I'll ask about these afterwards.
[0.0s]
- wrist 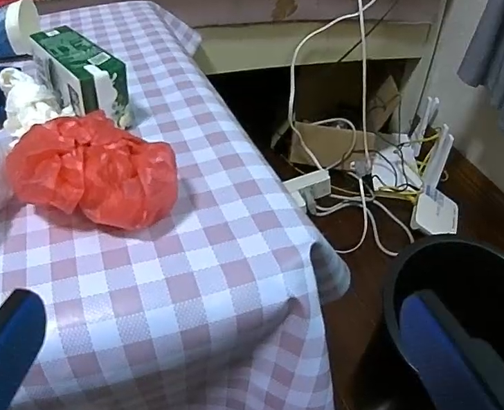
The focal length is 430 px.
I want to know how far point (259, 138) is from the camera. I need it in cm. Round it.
Approx. 106 centimetres
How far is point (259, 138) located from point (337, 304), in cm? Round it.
Approx. 49 centimetres
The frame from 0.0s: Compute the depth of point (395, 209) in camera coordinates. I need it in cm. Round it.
Approx. 92 centimetres
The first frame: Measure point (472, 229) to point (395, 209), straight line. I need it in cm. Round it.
Approx. 20 centimetres
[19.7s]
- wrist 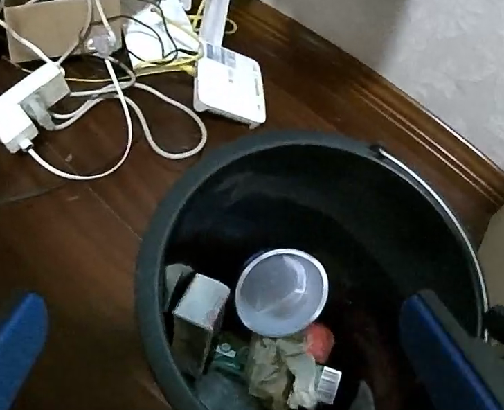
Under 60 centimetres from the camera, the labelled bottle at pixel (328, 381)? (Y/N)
Y
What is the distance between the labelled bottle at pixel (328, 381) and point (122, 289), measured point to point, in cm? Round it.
Approx. 25 centimetres
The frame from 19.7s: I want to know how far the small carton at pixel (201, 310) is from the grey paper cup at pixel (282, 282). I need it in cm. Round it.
Approx. 9 centimetres
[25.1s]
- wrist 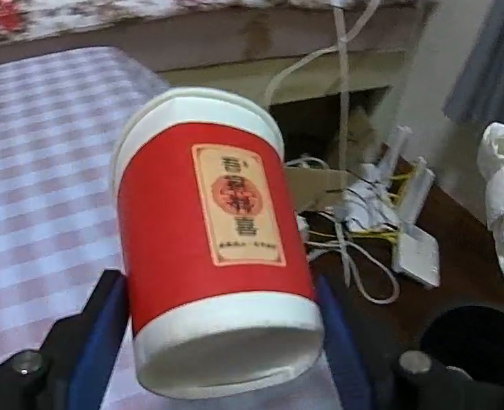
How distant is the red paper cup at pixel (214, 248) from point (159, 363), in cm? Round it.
Approx. 3 centimetres
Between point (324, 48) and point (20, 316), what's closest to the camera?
Point (20, 316)
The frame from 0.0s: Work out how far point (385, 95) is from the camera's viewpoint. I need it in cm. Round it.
Approx. 96 centimetres
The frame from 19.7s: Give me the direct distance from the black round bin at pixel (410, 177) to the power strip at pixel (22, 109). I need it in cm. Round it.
Approx. 49 centimetres
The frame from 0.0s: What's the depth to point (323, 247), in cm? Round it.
Approx. 26 centimetres
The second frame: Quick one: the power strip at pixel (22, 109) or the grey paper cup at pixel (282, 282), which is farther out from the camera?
The power strip
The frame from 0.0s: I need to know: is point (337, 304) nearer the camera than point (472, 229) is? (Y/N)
Y
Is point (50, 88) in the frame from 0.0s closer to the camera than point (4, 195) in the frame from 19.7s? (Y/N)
Y
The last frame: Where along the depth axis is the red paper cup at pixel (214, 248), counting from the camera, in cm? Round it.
Approx. 10 centimetres
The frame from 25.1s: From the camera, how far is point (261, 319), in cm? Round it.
Approx. 9 centimetres
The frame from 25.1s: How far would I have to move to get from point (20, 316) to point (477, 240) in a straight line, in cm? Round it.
Approx. 95 centimetres
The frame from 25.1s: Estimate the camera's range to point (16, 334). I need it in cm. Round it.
Approx. 19 centimetres
